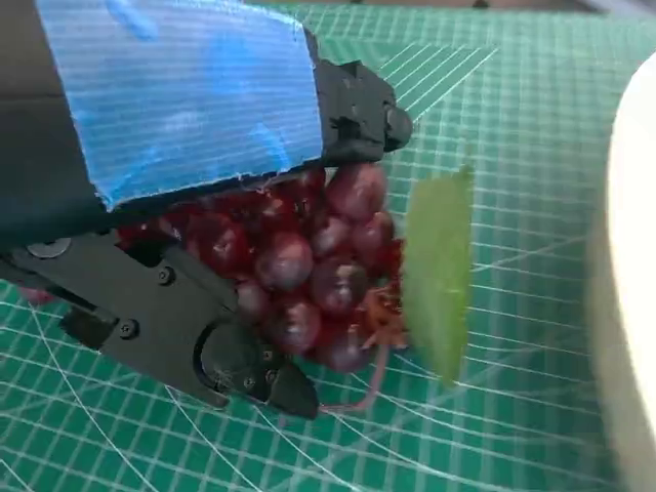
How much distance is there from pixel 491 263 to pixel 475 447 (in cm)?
7.0

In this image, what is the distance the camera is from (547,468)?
0.394ft

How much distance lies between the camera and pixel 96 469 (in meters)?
0.129

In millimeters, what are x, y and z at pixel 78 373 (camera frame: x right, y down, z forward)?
(-92, 46, 148)

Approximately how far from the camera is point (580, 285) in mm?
152

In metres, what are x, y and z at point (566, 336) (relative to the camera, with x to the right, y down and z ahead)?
(0.085, 0.031, 0.142)

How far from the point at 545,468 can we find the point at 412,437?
1.57 inches

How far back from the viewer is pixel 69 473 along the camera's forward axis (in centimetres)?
12.9

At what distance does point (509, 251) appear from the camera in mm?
163

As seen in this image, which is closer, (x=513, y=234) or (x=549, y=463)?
(x=549, y=463)

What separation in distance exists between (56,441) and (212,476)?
57 mm

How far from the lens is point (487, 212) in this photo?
175mm

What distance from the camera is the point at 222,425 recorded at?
134mm

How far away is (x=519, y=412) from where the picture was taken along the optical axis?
12.9cm

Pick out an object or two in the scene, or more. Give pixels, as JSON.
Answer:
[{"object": "green leaf", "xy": [439, 269]}]

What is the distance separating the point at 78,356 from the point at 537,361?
0.168 meters
